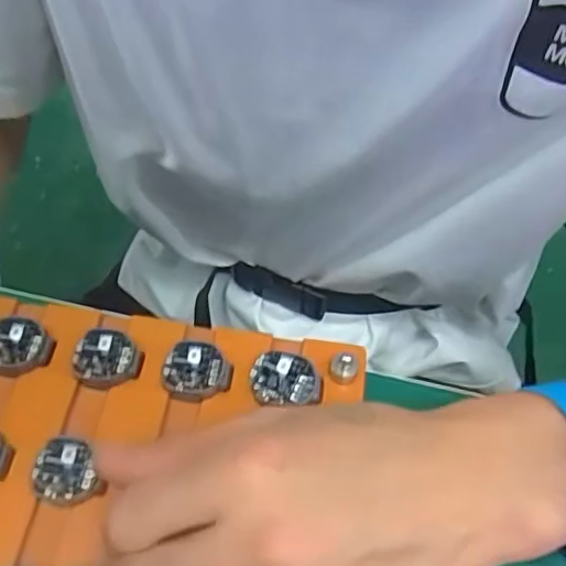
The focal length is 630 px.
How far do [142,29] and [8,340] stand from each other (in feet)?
0.478

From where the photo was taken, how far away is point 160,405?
26.4cm

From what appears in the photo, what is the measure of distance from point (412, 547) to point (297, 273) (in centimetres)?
27.0

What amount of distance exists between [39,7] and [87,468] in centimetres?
20.5

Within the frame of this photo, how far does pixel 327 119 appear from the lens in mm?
286

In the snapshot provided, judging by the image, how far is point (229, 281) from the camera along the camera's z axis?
0.495 metres

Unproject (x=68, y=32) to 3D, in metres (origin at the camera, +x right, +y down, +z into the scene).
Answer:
(-0.093, -0.108, 0.271)

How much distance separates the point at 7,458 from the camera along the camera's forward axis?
0.811 ft

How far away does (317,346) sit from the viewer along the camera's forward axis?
0.282 m

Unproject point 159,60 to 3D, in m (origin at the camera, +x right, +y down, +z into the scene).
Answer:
(-0.054, -0.097, 0.272)

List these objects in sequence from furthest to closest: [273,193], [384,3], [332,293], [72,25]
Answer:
[332,293]
[273,193]
[72,25]
[384,3]

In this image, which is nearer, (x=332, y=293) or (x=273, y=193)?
(x=273, y=193)

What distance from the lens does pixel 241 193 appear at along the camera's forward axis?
33.8cm

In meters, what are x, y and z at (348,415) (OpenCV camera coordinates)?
(0.022, 0.044, 0.208)

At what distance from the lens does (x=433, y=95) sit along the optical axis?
263 millimetres

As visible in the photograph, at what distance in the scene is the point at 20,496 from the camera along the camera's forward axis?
24.1 cm

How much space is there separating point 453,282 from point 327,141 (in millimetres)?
114

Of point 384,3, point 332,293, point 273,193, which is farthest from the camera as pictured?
point 332,293

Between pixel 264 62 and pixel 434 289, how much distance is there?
0.579ft

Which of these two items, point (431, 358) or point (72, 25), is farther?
point (431, 358)

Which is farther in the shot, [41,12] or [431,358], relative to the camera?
[431,358]

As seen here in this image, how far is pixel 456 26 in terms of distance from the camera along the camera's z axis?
236 mm
